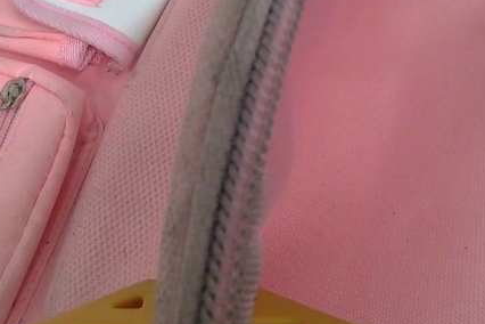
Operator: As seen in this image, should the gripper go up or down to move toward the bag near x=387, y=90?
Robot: Up.
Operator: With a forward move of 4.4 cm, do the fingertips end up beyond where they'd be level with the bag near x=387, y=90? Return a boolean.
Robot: False
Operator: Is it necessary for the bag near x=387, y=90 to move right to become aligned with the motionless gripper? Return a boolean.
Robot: False
